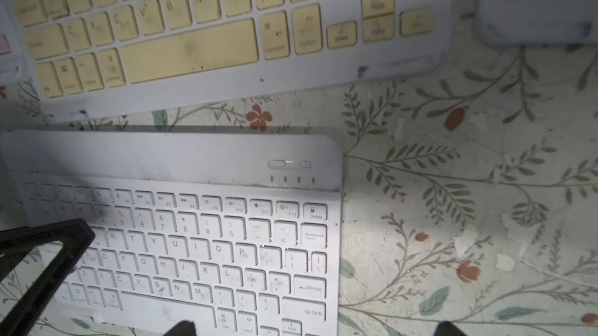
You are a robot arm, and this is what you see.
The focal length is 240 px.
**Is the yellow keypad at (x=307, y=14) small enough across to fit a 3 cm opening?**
Yes.

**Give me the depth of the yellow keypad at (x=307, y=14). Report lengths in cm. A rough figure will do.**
About 12 cm.

